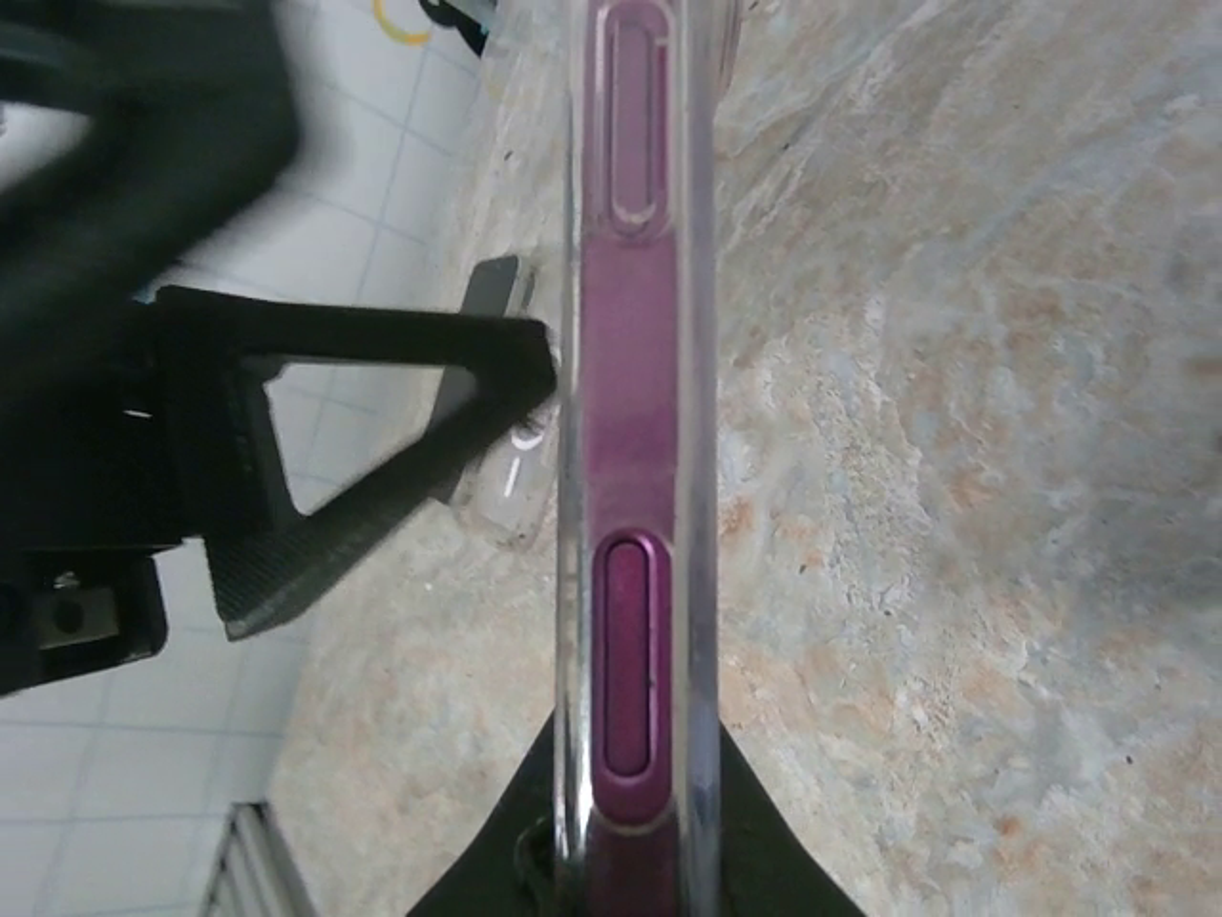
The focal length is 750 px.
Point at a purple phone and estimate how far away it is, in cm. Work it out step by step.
Pixel: (638, 791)
Edge pixels: (562, 456), (715, 459)
Size in the image = √((715 − 562)² + (459 − 456)²) = 153 px
Real size ≈ 1.1 cm
Distance = focal length × real size ÷ size in the image = 750 × 1.1 ÷ 153 = 5.4 cm
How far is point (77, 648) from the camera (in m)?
0.127
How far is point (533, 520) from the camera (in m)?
0.352
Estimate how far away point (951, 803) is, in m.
0.175
